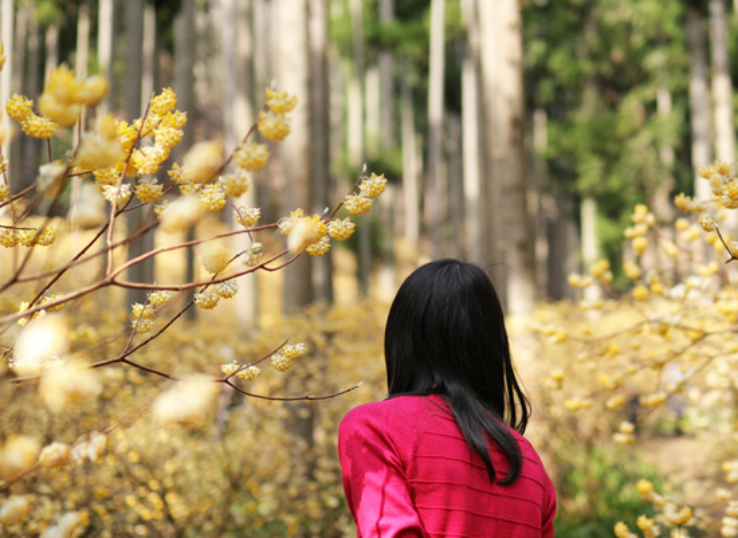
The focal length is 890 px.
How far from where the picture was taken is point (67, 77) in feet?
4.23

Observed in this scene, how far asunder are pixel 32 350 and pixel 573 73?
20739mm

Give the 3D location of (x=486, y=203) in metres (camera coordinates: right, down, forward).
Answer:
(1.38, -0.76, 10.37)

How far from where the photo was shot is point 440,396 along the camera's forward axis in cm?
159

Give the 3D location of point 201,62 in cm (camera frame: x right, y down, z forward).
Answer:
(-667, -830, 3733)

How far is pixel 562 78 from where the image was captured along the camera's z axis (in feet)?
69.2

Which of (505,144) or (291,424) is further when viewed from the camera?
(505,144)

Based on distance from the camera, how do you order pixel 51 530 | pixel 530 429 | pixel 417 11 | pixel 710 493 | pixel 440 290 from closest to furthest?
pixel 51 530 → pixel 440 290 → pixel 710 493 → pixel 530 429 → pixel 417 11

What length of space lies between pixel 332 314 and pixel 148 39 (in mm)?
15446

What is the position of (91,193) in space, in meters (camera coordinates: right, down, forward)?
(-0.40, -0.11, 1.35)

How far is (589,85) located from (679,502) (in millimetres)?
19613

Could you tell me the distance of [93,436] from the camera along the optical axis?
1.45 meters

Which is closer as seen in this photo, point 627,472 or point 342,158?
point 627,472

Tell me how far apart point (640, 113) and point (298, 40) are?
15780 millimetres

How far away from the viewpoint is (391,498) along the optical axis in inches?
57.2

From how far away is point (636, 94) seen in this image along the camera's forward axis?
21.7m

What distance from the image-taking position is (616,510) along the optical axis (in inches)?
263

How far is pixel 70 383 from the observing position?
4.10 ft

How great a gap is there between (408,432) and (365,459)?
0.09m

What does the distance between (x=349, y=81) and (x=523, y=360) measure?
21043mm

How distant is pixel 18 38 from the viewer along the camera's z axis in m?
21.6

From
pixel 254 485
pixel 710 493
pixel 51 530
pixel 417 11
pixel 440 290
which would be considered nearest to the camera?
pixel 51 530

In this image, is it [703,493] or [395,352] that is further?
[703,493]
